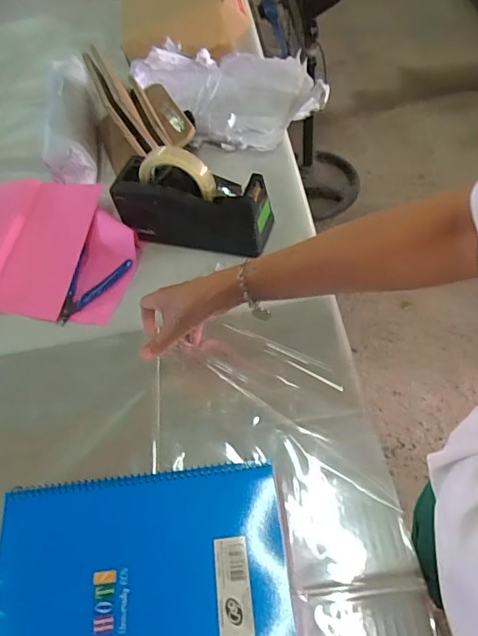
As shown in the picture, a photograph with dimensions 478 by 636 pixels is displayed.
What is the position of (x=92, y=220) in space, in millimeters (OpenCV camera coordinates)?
(-204, -135, 668)

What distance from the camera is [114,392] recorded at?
22.22 inches

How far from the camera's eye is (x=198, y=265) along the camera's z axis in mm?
651

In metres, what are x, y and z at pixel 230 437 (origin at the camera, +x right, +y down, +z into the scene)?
(-0.010, 0.132, 0.530)

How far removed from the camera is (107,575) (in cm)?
39.5

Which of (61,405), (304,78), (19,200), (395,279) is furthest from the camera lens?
(304,78)

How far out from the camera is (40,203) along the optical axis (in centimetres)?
69.3

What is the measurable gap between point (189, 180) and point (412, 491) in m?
0.989

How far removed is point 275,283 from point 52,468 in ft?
1.062

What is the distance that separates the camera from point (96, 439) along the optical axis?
542 millimetres

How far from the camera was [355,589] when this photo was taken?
0.420m

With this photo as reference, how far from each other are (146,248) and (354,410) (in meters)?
0.353

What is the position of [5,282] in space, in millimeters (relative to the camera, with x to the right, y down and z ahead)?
(-314, -48, 645)

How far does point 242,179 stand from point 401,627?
60.6 centimetres

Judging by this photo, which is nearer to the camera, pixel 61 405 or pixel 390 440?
pixel 61 405

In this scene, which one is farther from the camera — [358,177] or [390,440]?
[358,177]

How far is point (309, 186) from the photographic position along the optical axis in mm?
1731

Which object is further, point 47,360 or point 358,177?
point 358,177

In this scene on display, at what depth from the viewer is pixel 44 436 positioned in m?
0.543

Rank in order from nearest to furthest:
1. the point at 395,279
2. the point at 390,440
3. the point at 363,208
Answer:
the point at 395,279
the point at 390,440
the point at 363,208

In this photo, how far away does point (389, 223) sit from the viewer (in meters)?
0.387

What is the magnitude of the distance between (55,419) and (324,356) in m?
0.321

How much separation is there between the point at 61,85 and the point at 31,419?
20.90 inches
